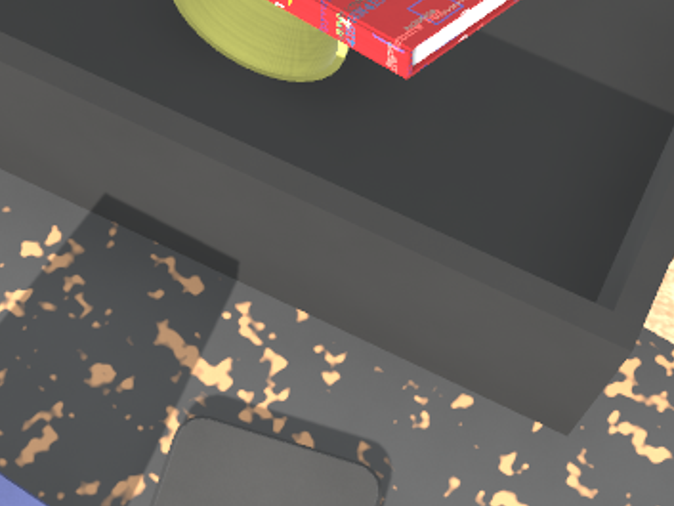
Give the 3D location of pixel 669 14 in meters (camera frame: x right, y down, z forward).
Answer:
(0.126, -0.091, 0.581)

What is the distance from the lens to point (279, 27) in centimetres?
55.4

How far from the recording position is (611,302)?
0.460m

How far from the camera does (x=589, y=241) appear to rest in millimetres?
533

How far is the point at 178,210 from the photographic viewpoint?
19.27 inches

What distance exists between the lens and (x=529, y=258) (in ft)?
1.731

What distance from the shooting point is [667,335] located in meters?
0.519

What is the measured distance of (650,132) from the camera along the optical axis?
0.556 m

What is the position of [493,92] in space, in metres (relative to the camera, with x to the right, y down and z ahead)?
(0.058, -0.059, 0.557)

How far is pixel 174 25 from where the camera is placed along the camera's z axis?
555 millimetres

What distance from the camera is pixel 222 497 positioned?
47.1 centimetres
